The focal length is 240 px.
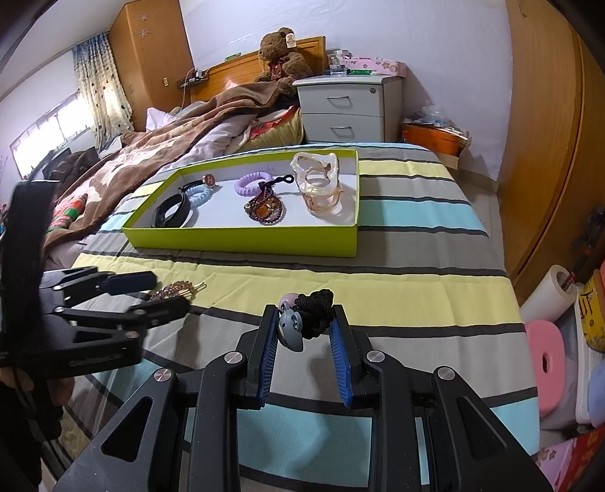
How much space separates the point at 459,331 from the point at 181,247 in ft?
0.853

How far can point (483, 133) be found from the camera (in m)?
0.882

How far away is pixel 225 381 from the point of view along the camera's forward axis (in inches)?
2.48

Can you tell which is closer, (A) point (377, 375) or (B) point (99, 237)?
(A) point (377, 375)

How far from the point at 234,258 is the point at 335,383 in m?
0.139

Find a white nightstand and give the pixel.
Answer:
[349,107]

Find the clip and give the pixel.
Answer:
(177, 289)

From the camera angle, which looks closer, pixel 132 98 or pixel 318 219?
pixel 318 219

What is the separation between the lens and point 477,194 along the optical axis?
3.384 feet

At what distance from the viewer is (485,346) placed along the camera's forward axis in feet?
0.365

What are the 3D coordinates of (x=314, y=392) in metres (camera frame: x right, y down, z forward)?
(0.007, 0.085, 0.118)

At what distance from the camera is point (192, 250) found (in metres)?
0.227

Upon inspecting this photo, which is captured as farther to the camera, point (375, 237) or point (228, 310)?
point (375, 237)

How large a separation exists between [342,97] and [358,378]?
1012mm

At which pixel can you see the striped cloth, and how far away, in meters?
(399, 279), 0.165 meters

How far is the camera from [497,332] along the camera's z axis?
0.377 ft

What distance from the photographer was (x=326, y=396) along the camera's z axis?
0.378ft

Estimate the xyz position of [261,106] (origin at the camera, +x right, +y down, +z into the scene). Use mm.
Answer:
(-193, -654, 957)

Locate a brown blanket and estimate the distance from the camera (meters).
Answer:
(158, 149), 0.906 meters

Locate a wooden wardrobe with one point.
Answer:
(552, 130)

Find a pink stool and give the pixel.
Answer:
[544, 360]

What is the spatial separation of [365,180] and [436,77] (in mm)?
1170

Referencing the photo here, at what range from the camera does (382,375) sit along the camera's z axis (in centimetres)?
6.5
